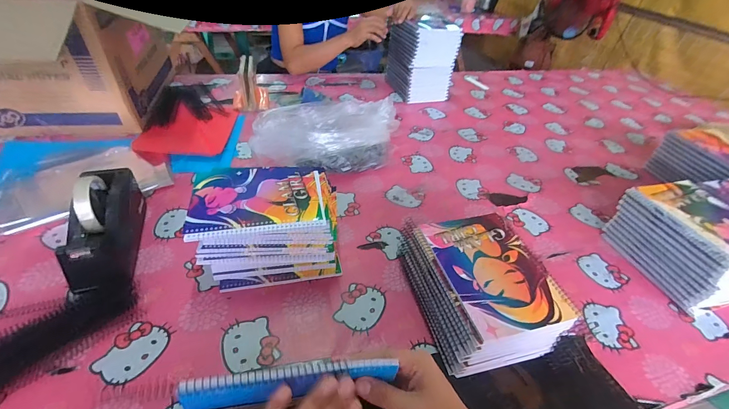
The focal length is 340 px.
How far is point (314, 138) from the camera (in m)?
0.738
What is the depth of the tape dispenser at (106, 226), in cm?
53.3
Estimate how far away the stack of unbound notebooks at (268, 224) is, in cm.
56.5
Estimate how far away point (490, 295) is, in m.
0.456
